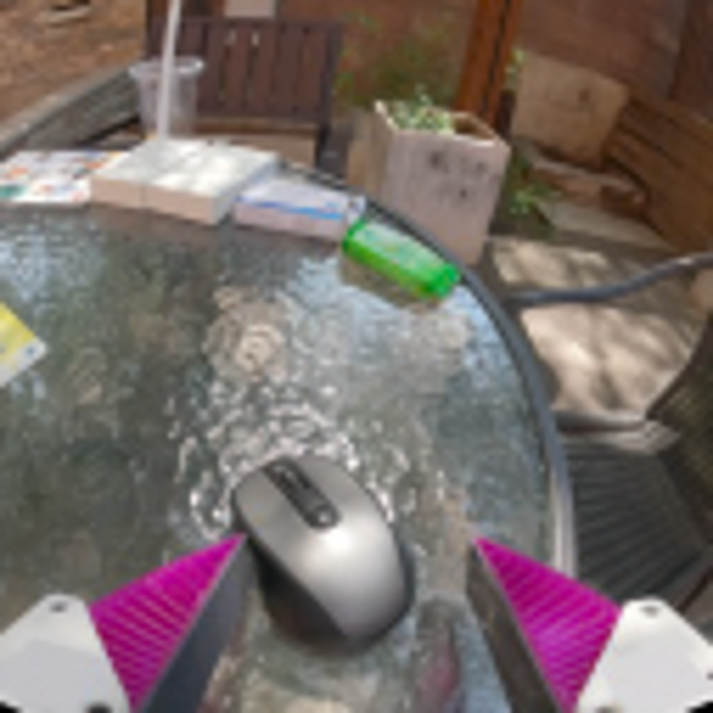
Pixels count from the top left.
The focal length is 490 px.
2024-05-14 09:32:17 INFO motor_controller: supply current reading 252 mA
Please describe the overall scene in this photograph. The photograph shows an outdoor setting with a round, textured glass table, on which several objects rest, including a computer mouse between the two jaws of a gripper. Pale box-like items and a translucent green object lie near the far edge of the table. Beyond it are a planter with greenery, a slatted wooden chair and a paved area in dappled sunlight.
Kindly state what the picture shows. The picture shows a gripper positioned around a computer mouse on a glass outdoor table, with several other items near the table's far edge.
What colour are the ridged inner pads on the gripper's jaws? Bright magenta.
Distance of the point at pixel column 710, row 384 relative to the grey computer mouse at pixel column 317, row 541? 78.1 cm
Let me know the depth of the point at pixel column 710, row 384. 66.9 cm
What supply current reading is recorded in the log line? 252 mA.
